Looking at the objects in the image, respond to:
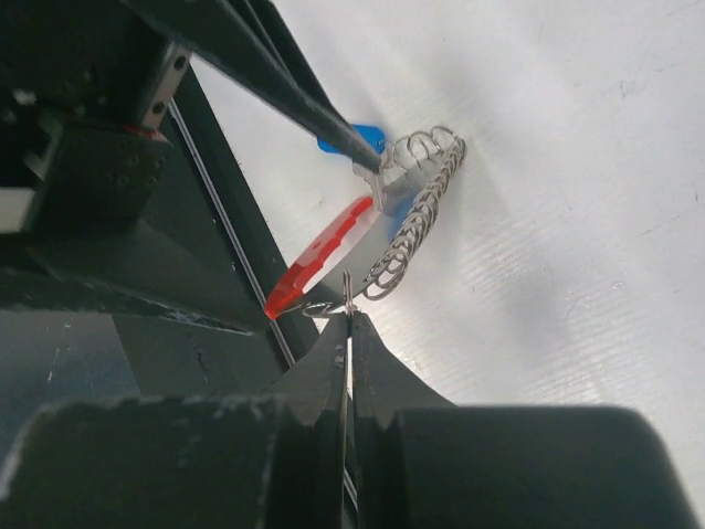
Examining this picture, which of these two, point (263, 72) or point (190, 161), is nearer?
point (263, 72)

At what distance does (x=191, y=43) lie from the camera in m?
0.114

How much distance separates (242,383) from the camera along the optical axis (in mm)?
311

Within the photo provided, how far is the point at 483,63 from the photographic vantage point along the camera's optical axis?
25.9 centimetres

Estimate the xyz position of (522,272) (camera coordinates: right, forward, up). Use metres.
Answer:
(0.097, 0.247, -0.004)

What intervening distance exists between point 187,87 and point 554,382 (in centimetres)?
33.8

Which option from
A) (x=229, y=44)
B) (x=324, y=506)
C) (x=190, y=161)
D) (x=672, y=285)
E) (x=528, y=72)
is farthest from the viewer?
(x=190, y=161)

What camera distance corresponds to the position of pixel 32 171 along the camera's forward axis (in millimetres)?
145

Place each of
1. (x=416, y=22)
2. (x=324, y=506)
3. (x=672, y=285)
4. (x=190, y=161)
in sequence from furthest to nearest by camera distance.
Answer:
1. (x=190, y=161)
2. (x=416, y=22)
3. (x=672, y=285)
4. (x=324, y=506)

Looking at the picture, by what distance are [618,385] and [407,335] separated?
0.118m

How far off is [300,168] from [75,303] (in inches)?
7.35

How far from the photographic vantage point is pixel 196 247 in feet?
1.084

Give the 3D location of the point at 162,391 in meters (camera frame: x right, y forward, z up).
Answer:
(-0.149, 0.336, -0.100)

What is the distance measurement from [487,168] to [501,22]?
0.286 feet

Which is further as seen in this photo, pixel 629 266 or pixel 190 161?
pixel 190 161

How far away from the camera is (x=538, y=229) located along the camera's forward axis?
0.801ft

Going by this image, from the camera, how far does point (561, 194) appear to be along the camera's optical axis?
240 millimetres

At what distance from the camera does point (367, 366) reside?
0.312 ft

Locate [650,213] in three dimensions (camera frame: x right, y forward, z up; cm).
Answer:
(15.6, 22.4, 2.7)

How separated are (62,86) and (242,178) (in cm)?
19.1

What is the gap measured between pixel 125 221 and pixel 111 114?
0.043m

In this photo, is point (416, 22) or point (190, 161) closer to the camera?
point (416, 22)

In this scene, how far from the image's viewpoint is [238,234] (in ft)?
1.057
